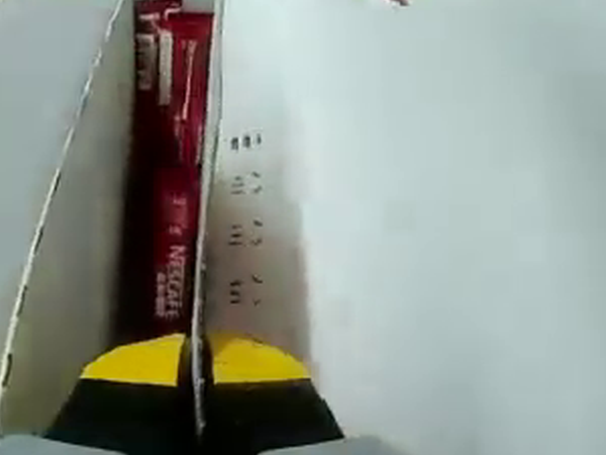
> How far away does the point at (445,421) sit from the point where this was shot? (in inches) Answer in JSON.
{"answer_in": 8.3}
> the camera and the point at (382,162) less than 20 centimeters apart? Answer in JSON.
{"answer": false}
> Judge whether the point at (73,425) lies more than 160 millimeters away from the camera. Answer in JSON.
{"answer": false}
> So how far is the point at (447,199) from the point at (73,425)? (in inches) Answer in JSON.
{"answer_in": 10.4}
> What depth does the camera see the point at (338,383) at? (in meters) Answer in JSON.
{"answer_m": 0.231}
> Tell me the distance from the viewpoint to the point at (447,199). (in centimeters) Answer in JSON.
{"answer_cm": 28.3}
